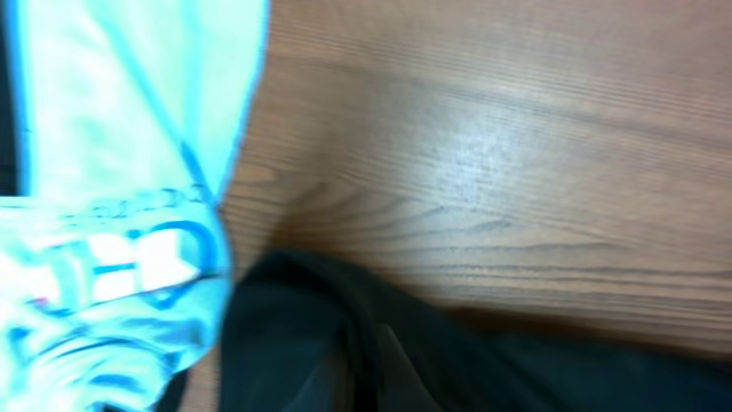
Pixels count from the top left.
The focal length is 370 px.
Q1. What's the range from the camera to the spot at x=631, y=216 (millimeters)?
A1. About 282 millimeters.

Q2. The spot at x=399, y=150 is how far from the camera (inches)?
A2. About 11.2 inches.

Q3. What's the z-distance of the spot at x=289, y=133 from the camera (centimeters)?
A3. About 28.7 centimeters.

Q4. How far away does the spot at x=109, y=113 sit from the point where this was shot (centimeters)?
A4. About 26.5 centimeters.

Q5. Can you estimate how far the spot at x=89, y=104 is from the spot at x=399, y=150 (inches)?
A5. About 8.9 inches.

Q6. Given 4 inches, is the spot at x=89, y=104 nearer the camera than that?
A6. No.

